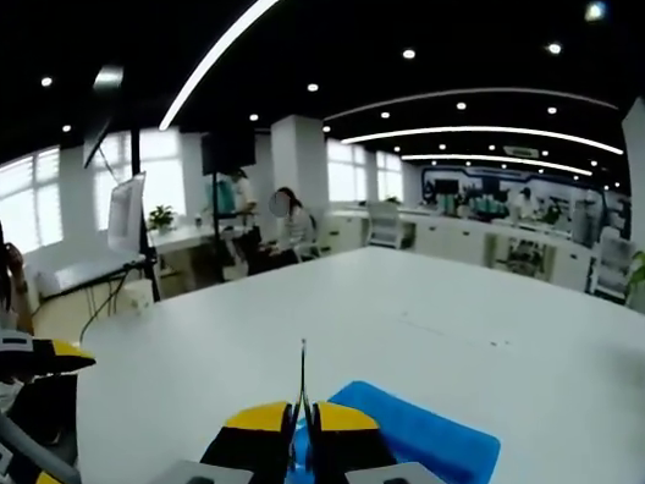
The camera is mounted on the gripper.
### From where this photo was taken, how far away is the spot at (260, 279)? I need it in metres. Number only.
0.743

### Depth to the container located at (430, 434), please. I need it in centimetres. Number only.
17.3

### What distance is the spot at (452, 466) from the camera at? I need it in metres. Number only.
0.148

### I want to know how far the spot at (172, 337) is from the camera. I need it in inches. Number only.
15.7

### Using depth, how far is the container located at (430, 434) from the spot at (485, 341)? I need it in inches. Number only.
10.8

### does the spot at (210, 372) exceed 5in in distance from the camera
yes

